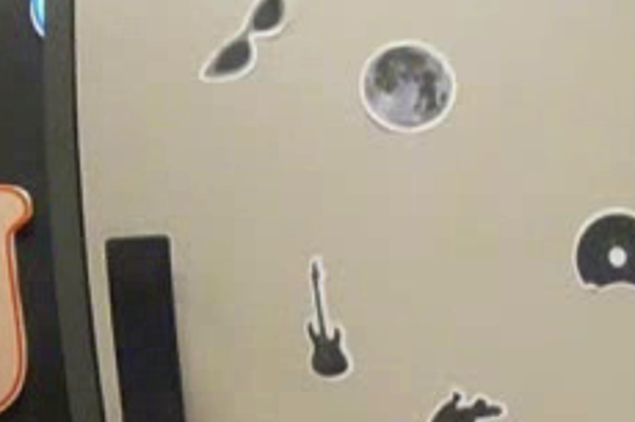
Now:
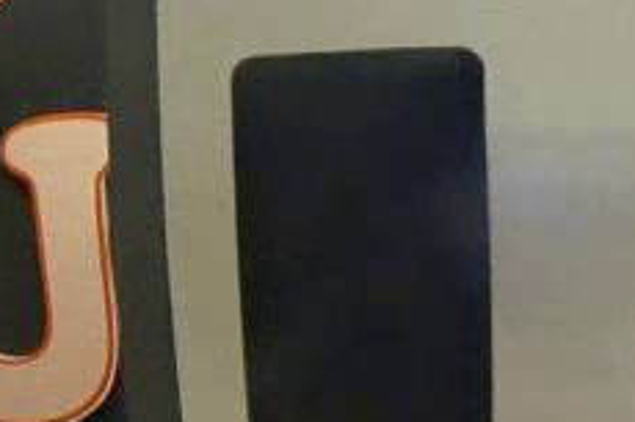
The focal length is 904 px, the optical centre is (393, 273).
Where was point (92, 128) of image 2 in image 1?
[6, 197]
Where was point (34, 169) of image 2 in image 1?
out of view
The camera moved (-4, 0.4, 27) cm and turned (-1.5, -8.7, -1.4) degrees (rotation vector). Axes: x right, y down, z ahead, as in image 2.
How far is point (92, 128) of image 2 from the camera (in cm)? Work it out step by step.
In image 1: (6, 197)
Lens distortion: too large to triangulate
Depth by eye ≈ 65.4 cm
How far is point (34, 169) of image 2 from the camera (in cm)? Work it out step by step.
In image 1: out of view, so can't triangulate
Depth by eye ≈ 66.8 cm
